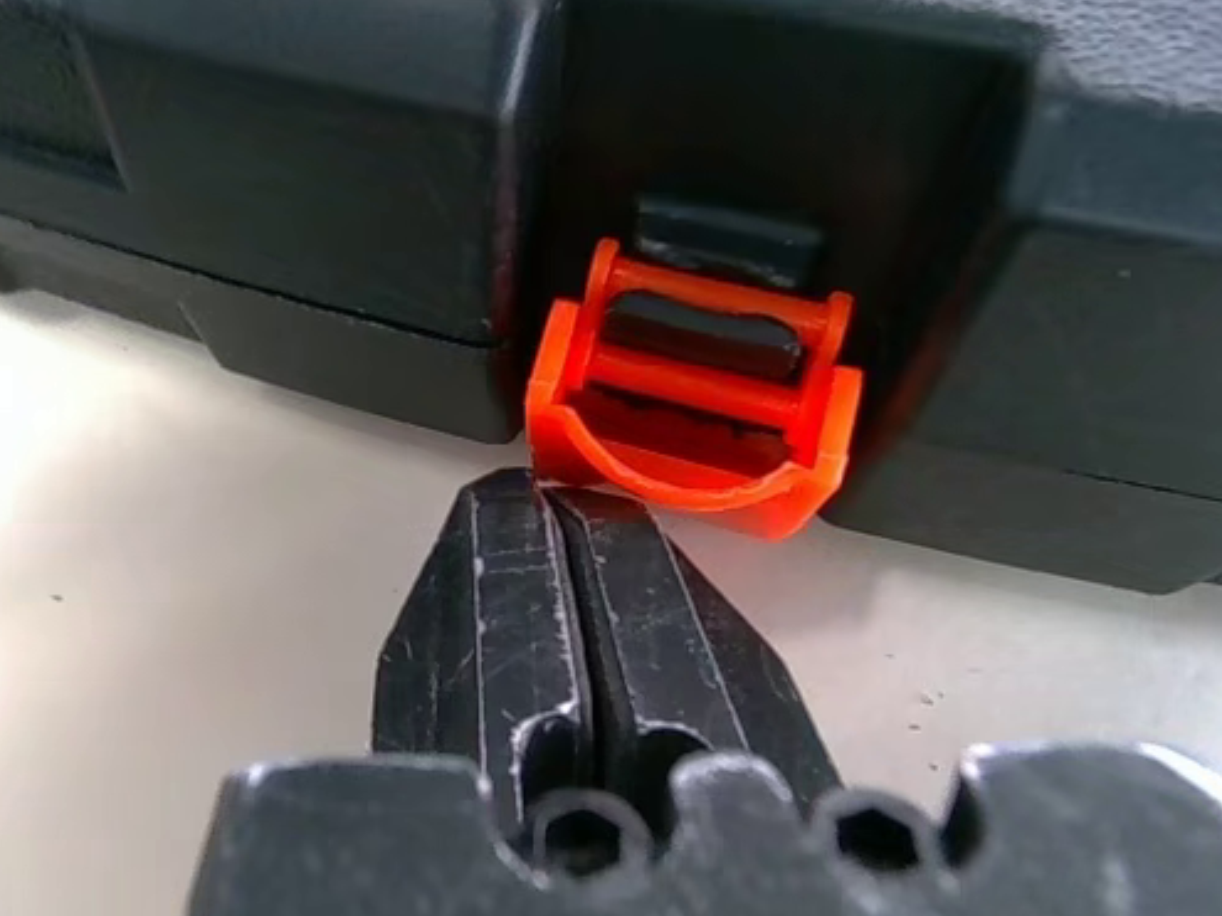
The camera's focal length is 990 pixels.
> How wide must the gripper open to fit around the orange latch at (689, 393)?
2.9cm
